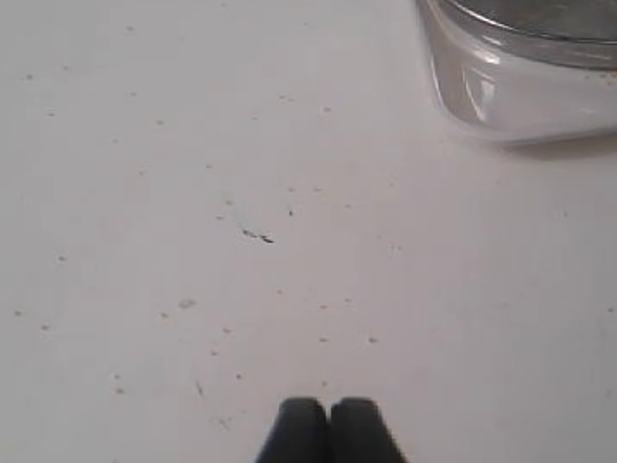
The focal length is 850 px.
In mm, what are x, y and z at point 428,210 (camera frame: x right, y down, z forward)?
(45, -8, 320)

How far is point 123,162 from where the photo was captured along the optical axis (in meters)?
0.369

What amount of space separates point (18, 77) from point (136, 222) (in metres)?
0.140

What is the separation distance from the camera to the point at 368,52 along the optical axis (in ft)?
1.316

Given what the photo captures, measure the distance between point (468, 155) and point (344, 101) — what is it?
67 millimetres

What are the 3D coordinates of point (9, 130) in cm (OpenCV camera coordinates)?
(-13.8, -4.7, 39.8)

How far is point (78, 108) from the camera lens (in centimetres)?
40.2

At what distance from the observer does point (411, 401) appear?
0.262 meters

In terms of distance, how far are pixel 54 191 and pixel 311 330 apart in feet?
0.458

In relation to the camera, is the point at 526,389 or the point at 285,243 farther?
the point at 285,243

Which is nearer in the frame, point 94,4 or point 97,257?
point 97,257

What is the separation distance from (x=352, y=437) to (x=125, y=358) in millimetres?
201

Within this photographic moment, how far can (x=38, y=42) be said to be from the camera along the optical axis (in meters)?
0.450

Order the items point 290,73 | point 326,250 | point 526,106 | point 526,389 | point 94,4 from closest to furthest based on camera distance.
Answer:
1. point 526,389
2. point 326,250
3. point 526,106
4. point 290,73
5. point 94,4

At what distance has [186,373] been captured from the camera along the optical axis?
28.2cm

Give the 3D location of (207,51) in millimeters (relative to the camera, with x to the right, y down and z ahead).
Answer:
(-50, -89, 421)

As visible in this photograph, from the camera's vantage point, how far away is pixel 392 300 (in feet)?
0.957

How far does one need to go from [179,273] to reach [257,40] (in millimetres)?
154

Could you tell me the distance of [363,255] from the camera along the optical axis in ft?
1.014

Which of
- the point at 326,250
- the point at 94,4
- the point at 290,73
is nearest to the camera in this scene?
the point at 326,250

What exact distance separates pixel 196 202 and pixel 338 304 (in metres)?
0.083

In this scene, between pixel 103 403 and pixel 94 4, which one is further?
pixel 94 4

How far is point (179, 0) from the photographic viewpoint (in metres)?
0.461
